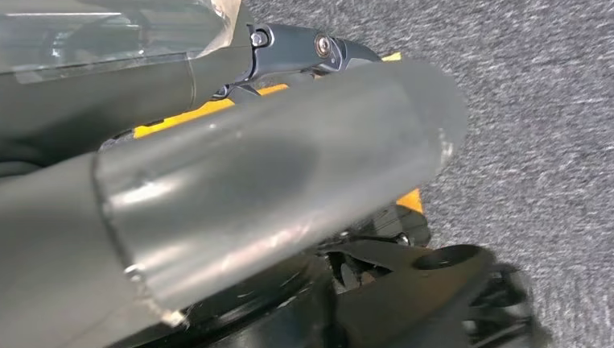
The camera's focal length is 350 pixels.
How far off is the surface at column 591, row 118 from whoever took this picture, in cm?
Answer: 39.9 centimeters
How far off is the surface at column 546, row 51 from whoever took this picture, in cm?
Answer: 40.4 centimeters
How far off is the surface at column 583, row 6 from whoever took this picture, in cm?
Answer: 38.9 centimeters
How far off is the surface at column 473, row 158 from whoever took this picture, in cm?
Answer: 44.0 centimeters
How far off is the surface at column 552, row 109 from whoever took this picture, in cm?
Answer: 40.9 centimeters
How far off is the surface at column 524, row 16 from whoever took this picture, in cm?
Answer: 40.6 centimeters
